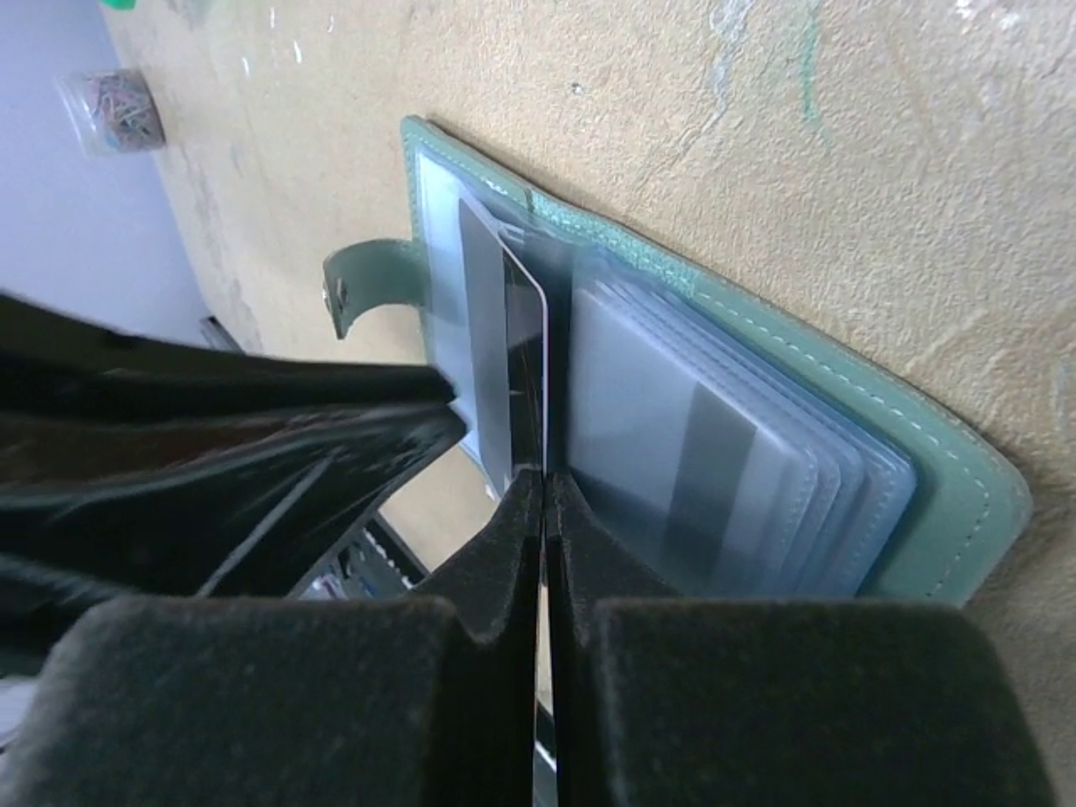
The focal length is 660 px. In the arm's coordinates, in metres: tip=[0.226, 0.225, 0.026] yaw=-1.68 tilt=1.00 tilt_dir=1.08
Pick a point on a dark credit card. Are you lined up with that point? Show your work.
Dark credit card: at (505, 353)
Going straight down, the gripper lands at: (604, 455)
Offset right in the picture ≈ -0.022 m
Offset up in the picture ≈ 0.022 m
Picture right, in the arm's axes = (cos(yaw), sin(yaw)) = (cos(-1.68), sin(-1.68)) = (-0.109, -0.994)
Picture up, in the arm's axes = (-sin(yaw), cos(yaw)) = (0.994, -0.109)
Move = offset right × picture right + offset up × picture up = -0.022 × (-0.109, -0.994) + 0.022 × (0.994, -0.109) = (0.024, 0.019) m
New position = tip + move = (0.226, 0.225) + (0.024, 0.019) = (0.250, 0.244) m
Distance to move = √(0.024² + 0.019²) = 0.031 m
Lined up (within 0.02 m)? 0.031 ≥ 0.02, so no
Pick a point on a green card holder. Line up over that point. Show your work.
Green card holder: at (942, 488)
Going straight down, the gripper lands at: (604, 455)
Offset right in the picture ≈ 0.071 m
Offset up in the picture ≈ 0.040 m (measured in the arm's xy plane; from this camera angle, the point appears below the landing spot)
Picture right, in the arm's axes = (cos(yaw), sin(yaw)) = (cos(-1.68), sin(-1.68)) = (-0.109, -0.994)
Picture up, in the arm's axes = (-sin(yaw), cos(yaw)) = (0.994, -0.109)
Move = offset right × picture right + offset up × picture up = 0.071 × (-0.109, -0.994) + 0.040 × (0.994, -0.109) = (0.032, -0.075) m
New position = tip + move = (0.226, 0.225) + (0.032, -0.075) = (0.258, 0.150) m
Distance to move = √(0.032² + (-0.075)²) = 0.082 m
Lined up before moving (within 0.02 m)? 0.082 ≥ 0.02, so no
